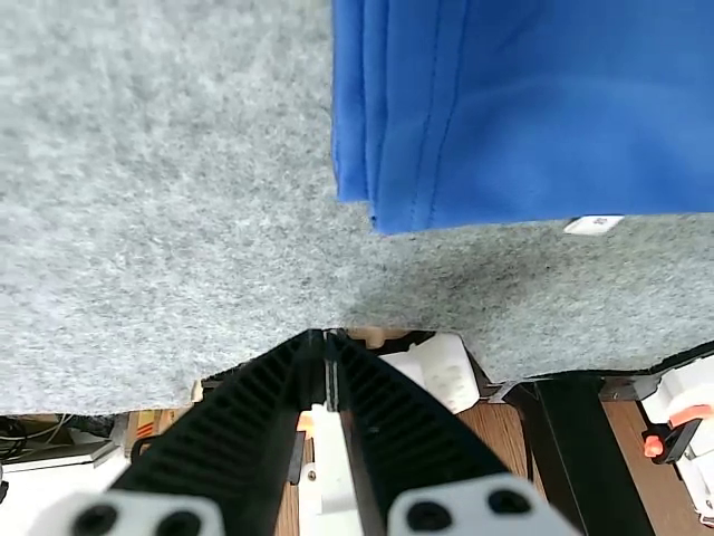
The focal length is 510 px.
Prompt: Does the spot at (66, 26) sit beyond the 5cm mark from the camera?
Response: Yes.

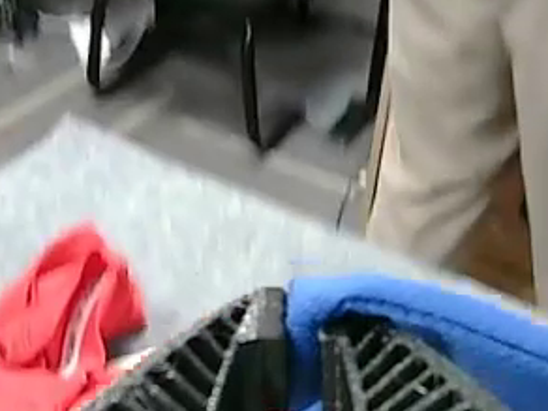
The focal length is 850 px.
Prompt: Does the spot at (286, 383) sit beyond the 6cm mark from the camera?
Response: Yes.

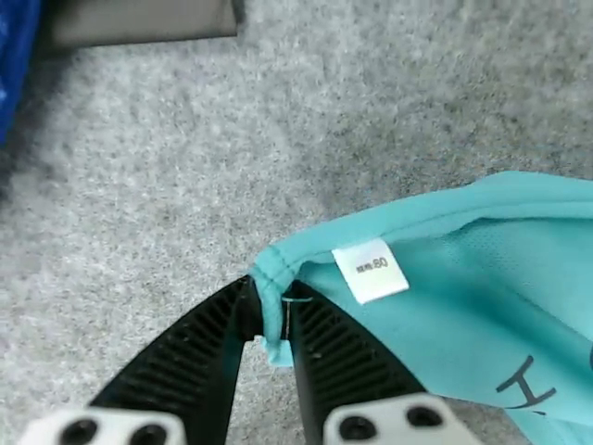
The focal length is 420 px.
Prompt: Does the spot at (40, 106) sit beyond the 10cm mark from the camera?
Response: Yes.

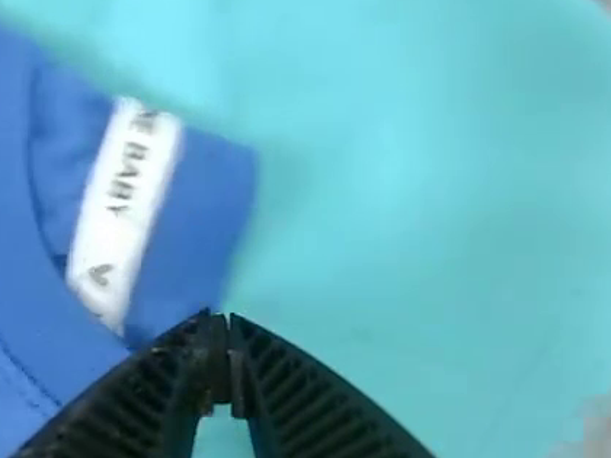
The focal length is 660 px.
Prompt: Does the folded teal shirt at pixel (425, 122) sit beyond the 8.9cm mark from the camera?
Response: Yes.

